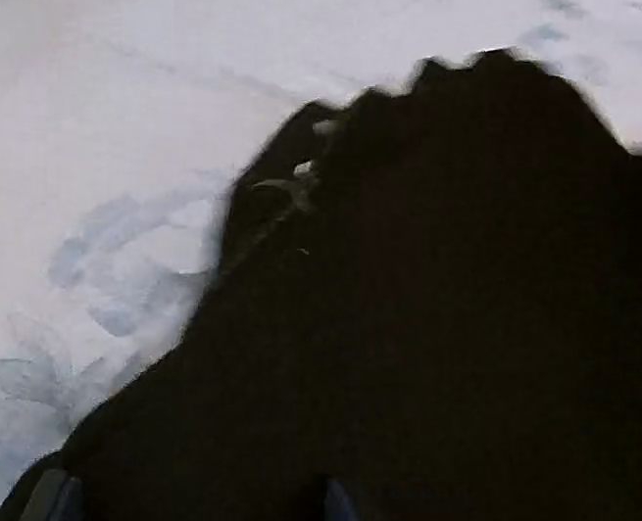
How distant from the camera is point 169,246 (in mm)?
199

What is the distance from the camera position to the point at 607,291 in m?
0.163

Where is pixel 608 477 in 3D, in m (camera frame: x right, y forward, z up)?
(0.078, 0.140, -0.053)

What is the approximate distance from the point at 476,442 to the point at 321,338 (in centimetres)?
4.7

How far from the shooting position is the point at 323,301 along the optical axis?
153 mm

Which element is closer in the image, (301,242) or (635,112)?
(301,242)

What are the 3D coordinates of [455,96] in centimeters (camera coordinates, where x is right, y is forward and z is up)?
(4.6, 19.3, 5.4)

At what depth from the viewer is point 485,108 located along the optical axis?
18.8cm

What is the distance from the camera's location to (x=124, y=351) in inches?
6.98

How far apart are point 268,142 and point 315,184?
0.058 metres

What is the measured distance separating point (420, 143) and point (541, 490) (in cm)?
10.7

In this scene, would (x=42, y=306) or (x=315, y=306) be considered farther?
(x=42, y=306)

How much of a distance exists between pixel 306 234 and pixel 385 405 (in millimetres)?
52

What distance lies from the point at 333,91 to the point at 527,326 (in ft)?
0.459

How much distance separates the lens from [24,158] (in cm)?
21.0

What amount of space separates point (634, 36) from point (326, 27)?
22.7cm

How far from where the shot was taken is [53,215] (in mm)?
198

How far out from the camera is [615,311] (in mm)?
161

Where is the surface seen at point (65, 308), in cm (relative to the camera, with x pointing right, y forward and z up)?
(-8.1, 18.1, -1.5)

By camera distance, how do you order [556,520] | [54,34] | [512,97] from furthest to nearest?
1. [54,34]
2. [512,97]
3. [556,520]

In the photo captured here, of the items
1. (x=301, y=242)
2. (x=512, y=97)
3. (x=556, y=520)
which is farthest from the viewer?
(x=512, y=97)

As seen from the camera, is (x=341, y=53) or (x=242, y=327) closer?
(x=242, y=327)

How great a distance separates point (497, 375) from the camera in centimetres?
15.2
